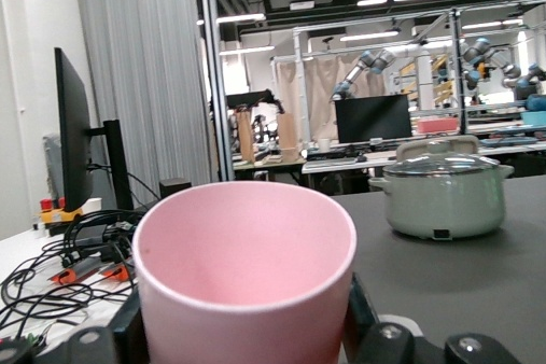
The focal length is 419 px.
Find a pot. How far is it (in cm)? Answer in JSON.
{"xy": [441, 197], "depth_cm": 80.6}
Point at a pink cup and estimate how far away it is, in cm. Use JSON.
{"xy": [243, 287], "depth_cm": 15.9}
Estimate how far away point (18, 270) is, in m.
0.969
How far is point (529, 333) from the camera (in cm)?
46.7
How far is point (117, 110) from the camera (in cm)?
269.1
